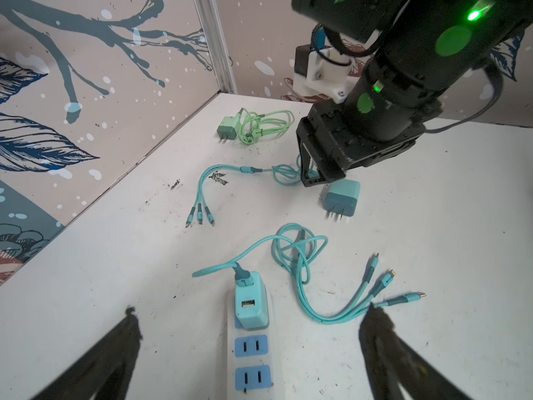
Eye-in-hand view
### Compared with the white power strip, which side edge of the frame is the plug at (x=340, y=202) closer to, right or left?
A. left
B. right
B

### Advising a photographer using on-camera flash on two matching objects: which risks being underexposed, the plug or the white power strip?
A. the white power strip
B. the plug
B

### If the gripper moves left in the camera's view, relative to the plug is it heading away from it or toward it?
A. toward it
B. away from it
B

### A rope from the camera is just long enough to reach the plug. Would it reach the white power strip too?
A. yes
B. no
A

